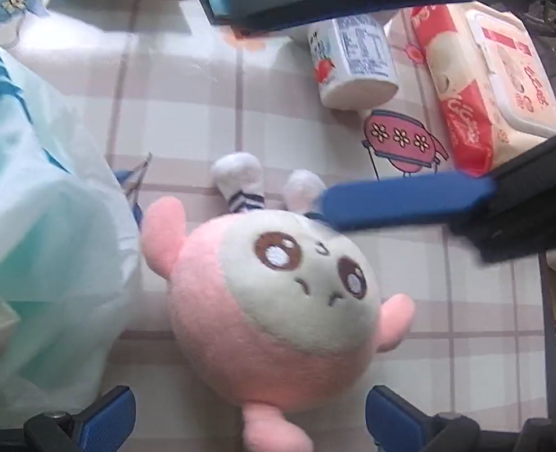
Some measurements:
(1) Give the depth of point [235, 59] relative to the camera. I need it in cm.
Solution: Approx. 25.8 centimetres
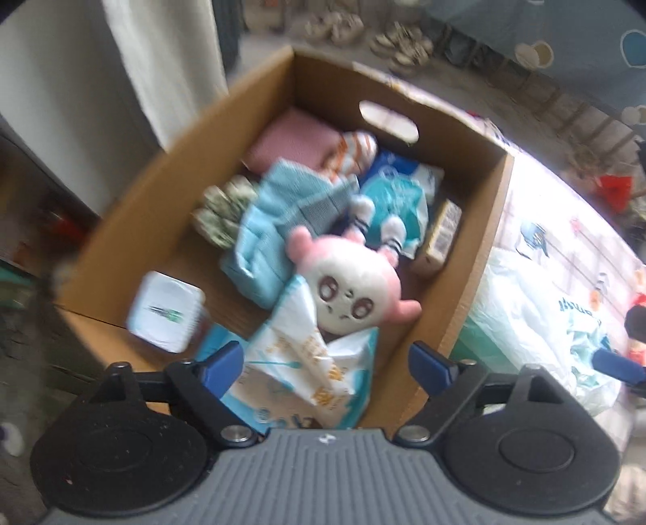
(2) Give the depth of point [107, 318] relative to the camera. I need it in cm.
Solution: Approx. 24.3 centimetres
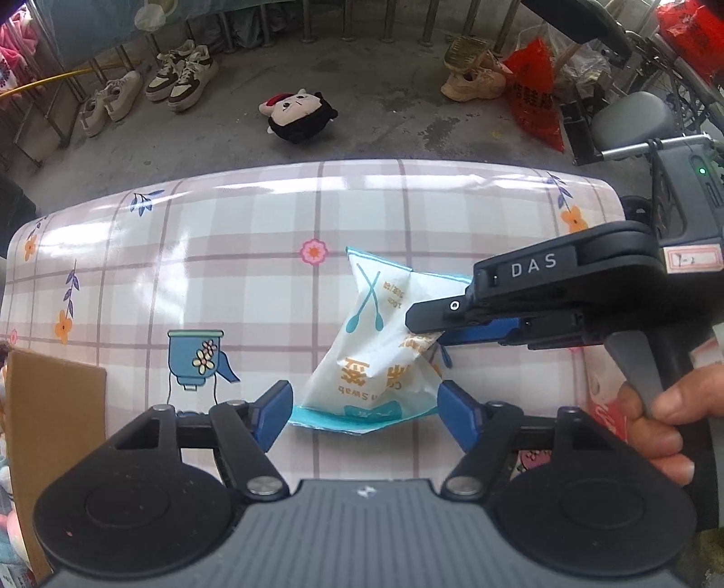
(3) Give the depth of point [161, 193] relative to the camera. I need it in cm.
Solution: Approx. 27.7 centimetres
